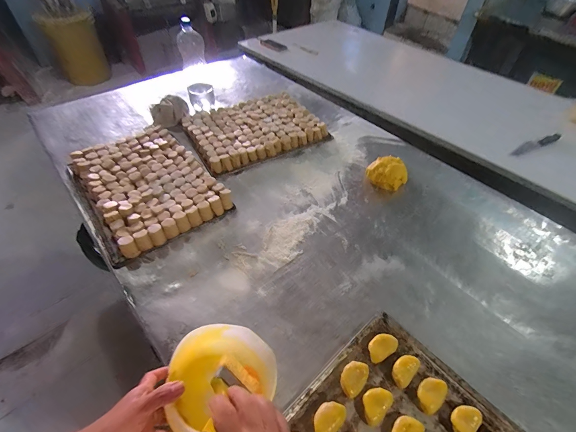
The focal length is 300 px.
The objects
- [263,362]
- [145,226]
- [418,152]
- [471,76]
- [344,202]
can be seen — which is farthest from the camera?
[471,76]

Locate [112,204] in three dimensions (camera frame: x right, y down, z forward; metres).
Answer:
(-0.450, -0.030, 0.782)

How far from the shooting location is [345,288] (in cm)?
69.4

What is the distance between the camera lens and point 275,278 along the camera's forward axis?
0.71m

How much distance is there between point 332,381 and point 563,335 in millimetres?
502

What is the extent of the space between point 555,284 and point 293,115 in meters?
0.91

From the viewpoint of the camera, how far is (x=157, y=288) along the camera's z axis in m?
0.68

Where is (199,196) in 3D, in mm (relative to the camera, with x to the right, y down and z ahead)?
(-239, -52, 815)

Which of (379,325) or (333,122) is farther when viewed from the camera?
(333,122)

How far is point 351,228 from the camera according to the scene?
81.0 centimetres

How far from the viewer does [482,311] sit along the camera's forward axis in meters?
0.64

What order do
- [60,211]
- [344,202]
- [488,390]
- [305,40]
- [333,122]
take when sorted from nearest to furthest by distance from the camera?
[488,390] < [344,202] < [333,122] < [305,40] < [60,211]

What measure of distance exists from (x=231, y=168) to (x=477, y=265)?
2.383 ft

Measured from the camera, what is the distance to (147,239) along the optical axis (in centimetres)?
72.8

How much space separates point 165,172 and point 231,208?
229mm

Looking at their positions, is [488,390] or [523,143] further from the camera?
[523,143]

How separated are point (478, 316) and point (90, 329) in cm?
152.3

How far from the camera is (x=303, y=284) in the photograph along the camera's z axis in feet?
2.31

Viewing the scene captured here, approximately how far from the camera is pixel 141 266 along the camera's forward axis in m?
0.71

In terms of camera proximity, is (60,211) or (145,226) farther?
(60,211)

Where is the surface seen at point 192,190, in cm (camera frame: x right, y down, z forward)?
(-26.3, -7.0, 83.3)

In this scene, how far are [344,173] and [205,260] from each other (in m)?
0.51

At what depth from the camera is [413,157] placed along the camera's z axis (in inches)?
38.67
